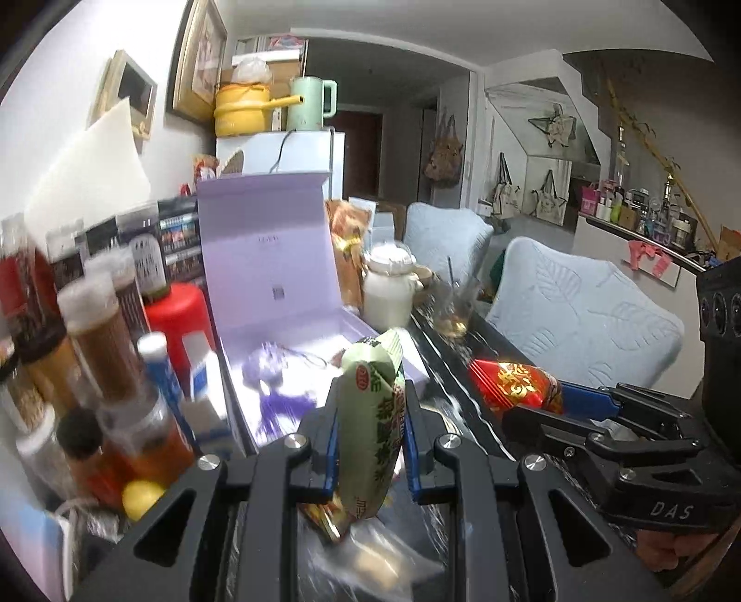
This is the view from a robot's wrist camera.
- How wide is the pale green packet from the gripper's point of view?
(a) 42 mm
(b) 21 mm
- (b)
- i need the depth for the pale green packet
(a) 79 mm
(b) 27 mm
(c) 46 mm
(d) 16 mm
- (a)
